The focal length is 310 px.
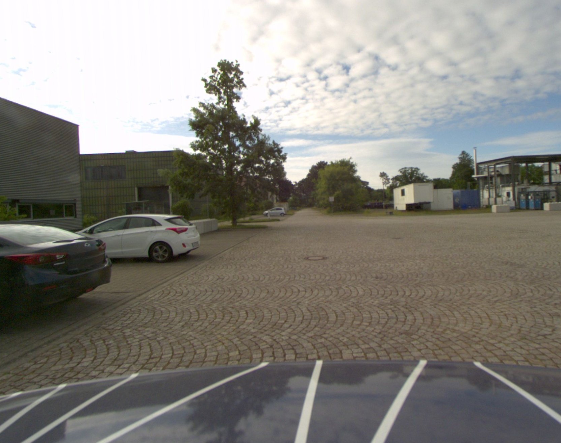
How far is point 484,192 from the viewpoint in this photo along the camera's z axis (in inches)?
1690

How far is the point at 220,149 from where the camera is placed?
23.0m

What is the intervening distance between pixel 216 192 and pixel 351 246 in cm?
1271

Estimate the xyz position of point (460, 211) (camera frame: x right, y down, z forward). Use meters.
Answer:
(23.89, -1.28, 37.73)

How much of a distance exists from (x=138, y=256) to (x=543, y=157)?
152 feet

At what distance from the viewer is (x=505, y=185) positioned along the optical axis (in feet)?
127

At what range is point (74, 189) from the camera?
26.0 m

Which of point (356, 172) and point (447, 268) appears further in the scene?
point (356, 172)

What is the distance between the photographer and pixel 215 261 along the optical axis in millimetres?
10538

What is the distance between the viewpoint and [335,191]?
51545 millimetres

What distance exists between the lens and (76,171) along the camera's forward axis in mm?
26360

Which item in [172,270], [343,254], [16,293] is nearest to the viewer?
[16,293]

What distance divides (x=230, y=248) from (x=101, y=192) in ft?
136

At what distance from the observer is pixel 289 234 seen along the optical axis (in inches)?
776

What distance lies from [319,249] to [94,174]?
45.2 meters

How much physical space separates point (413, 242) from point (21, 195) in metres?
23.9

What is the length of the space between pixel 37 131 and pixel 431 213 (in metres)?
37.1

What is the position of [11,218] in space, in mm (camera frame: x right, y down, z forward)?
(-10565, -157, 13855)

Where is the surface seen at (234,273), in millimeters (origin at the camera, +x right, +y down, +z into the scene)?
(-1130, 1378, 8505)

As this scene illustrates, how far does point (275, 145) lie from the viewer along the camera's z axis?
81.8 feet

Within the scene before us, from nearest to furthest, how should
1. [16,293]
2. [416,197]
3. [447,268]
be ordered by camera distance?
[16,293] < [447,268] < [416,197]

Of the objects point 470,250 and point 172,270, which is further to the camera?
point 470,250

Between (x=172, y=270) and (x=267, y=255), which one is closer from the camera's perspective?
(x=172, y=270)
